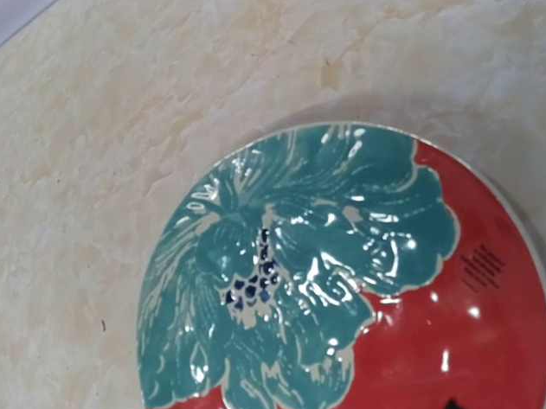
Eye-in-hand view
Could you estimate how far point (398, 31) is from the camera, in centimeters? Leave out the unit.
24
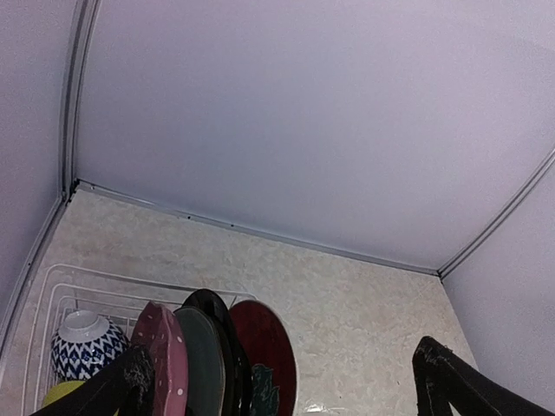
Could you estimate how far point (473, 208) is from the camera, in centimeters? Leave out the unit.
80
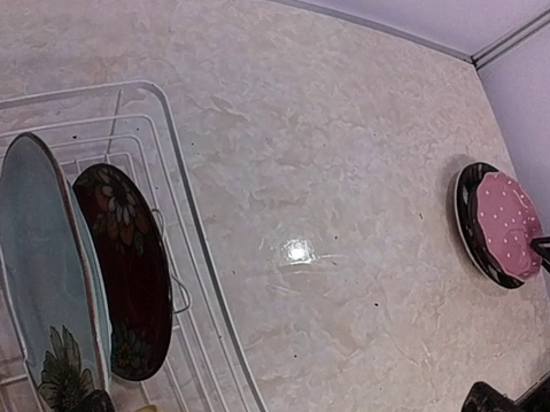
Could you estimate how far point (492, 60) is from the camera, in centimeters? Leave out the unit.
87
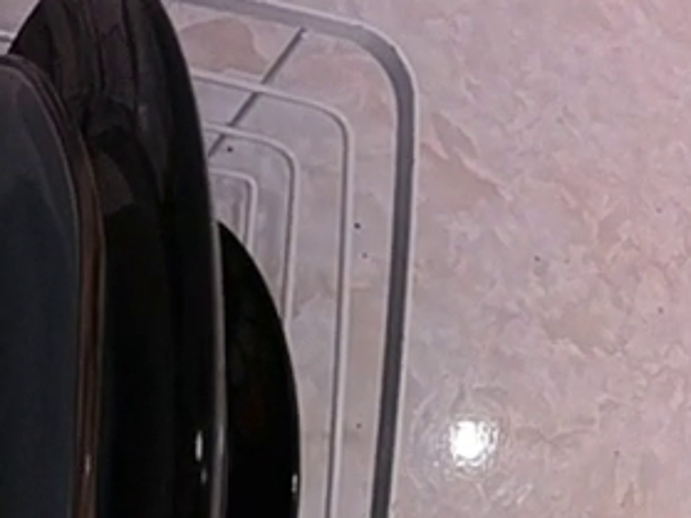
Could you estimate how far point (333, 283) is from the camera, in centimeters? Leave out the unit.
36
